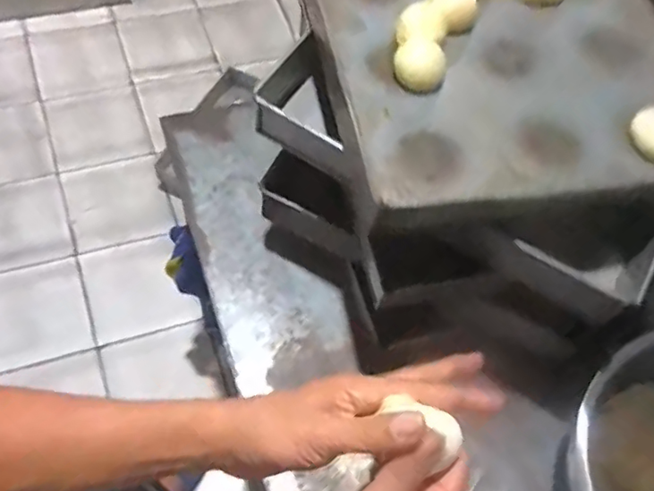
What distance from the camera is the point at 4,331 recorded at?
1.528 metres

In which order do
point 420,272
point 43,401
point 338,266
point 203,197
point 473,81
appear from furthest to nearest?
point 203,197 → point 338,266 → point 473,81 → point 420,272 → point 43,401

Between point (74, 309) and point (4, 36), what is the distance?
1.158 metres

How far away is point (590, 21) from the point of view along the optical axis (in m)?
0.761

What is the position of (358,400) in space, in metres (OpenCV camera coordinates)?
(0.019, 0.097, 0.337)

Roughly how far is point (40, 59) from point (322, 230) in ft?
5.781

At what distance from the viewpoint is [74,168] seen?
1883 mm

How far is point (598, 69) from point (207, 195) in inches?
21.49

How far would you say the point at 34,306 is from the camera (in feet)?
5.070

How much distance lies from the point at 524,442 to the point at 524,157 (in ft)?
1.222

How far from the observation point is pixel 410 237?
571 mm

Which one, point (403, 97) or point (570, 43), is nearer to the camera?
point (403, 97)

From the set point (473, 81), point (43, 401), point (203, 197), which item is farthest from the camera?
point (203, 197)

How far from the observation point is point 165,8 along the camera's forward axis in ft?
7.554

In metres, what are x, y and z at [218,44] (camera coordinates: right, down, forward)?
(-0.447, -0.793, 2.413)

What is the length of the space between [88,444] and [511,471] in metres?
0.576

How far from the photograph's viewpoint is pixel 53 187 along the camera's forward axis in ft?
5.824

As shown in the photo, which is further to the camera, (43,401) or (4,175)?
(4,175)

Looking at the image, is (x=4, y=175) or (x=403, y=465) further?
(x=4, y=175)

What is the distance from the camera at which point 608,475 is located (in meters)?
0.665

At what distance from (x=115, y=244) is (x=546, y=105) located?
1357mm

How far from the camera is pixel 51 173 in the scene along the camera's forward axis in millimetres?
1811

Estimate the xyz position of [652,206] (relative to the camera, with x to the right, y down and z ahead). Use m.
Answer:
(0.336, -0.036, 0.609)
